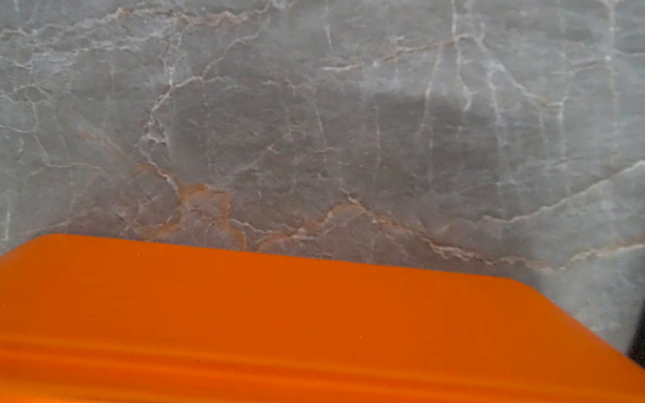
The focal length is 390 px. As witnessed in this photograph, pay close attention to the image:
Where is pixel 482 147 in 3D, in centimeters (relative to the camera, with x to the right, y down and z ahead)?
(4.8, -1.6, 12.8)

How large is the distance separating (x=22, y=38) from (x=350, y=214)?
0.111m

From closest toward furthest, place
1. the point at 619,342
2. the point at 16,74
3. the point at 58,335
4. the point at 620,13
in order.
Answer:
the point at 58,335 < the point at 16,74 < the point at 620,13 < the point at 619,342

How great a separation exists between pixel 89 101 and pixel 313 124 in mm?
69

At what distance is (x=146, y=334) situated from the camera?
0.087 metres

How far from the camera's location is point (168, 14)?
105 mm

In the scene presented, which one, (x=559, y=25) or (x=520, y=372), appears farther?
(x=559, y=25)

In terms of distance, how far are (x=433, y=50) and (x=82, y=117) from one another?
4.22 inches

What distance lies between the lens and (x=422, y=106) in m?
0.122

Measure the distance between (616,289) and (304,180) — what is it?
106 mm

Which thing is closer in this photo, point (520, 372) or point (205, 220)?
point (520, 372)

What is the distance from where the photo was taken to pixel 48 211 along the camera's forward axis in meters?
0.114

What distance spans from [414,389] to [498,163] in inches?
2.80

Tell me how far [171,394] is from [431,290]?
0.076m

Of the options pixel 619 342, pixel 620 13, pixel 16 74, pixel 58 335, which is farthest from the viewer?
pixel 619 342

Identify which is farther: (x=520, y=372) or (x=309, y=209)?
(x=309, y=209)

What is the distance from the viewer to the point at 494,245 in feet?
0.448

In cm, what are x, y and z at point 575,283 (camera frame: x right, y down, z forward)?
(7.9, 2.3, 14.3)

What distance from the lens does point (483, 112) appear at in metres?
0.125

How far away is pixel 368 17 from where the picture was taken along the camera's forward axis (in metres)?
0.113

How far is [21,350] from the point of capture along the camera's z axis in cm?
8.0

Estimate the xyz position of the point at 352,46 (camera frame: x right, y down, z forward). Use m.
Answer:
(0.008, -0.043, 0.115)

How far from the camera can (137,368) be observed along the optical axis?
0.082 meters
